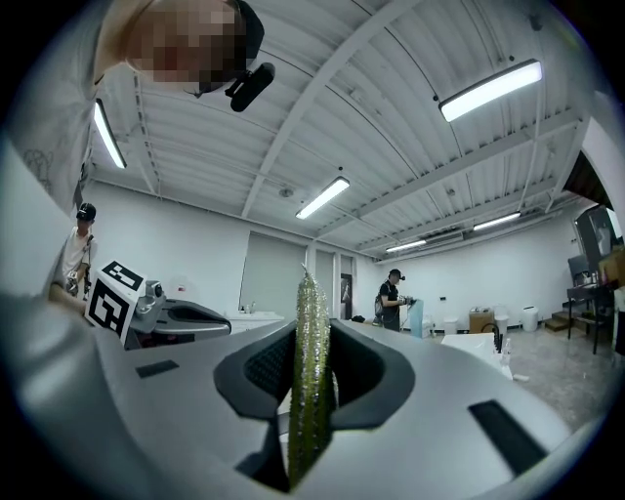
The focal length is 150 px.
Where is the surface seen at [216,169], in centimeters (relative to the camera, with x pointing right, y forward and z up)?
(-158.4, 190.2, 124.4)

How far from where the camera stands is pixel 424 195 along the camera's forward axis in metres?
2.280

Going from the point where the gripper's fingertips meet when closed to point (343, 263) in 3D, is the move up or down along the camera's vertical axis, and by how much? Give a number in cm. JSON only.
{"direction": "down", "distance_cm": 44.8}

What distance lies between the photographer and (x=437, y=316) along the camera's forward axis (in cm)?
356.1

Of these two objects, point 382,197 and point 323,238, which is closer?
point 382,197

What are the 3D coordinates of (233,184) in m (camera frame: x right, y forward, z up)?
(-1.441, 2.252, 1.117)

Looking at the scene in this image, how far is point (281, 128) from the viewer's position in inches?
47.63

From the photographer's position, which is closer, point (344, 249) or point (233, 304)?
point (233, 304)

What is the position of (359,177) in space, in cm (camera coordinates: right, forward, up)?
(65.2, 206.9, 107.9)

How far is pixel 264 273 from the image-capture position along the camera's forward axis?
10.612 feet

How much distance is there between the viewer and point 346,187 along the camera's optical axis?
1.828 metres

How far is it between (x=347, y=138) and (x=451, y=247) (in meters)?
4.175

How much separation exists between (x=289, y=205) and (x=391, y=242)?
297.6 cm

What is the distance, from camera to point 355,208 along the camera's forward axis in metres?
2.879

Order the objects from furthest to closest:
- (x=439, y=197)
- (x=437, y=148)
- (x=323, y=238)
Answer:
(x=323, y=238), (x=439, y=197), (x=437, y=148)

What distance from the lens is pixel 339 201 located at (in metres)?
2.695

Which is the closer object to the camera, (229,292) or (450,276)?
(229,292)

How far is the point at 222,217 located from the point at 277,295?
2.160 metres

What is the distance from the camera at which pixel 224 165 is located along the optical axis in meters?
1.846

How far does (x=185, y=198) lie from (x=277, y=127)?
2396mm

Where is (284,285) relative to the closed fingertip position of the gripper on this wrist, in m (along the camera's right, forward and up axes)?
(-0.768, 3.348, -0.849)

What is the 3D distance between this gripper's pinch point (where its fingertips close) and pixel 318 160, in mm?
2118

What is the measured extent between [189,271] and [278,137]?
8.950 feet

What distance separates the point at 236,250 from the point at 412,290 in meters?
5.366

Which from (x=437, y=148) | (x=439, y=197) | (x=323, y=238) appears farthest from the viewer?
(x=323, y=238)

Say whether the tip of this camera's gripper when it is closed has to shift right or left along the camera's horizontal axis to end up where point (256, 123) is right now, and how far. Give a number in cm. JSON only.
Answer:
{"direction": "left", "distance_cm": 67.2}

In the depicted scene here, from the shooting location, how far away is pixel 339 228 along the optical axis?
3.351 metres
